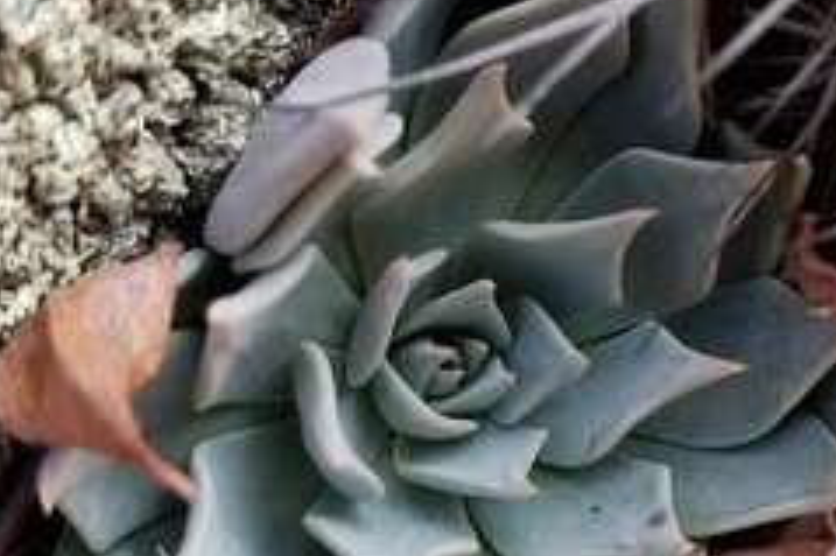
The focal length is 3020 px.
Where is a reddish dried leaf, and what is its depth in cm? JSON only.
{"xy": [92, 365], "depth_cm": 23.7}
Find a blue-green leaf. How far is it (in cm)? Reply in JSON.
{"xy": [757, 477], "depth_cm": 26.2}
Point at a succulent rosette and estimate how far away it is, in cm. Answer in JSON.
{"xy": [466, 379], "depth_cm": 26.1}
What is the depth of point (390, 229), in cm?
25.7
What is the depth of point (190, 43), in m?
0.255
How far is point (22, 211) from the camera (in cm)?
24.9
